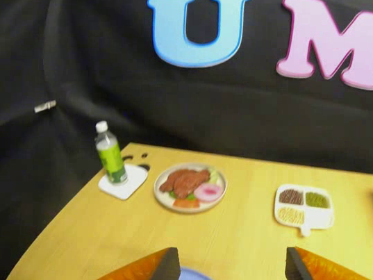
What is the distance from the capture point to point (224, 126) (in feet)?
2.617

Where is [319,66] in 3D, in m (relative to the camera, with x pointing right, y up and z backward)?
(0.387, 0.271, -0.579)

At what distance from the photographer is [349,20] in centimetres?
46.3

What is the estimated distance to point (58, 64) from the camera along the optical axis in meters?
0.838

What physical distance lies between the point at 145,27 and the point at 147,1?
115 millimetres

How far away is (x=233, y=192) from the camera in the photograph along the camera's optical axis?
62.1 centimetres

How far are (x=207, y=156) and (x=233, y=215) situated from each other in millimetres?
337

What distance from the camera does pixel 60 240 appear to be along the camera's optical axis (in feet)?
1.568

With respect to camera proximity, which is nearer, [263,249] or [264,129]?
[263,249]

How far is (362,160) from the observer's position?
675 mm

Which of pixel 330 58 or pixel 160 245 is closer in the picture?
pixel 160 245

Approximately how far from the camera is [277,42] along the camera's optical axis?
1.923ft

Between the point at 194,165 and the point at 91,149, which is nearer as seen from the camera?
the point at 194,165

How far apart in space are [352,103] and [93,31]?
991 mm

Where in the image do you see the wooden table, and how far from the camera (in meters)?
(246, 237), 0.458 meters

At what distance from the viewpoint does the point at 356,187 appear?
56.0cm

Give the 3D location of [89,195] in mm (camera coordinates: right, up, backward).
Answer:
(-311, -186, -652)

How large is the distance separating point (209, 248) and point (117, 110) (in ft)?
2.322
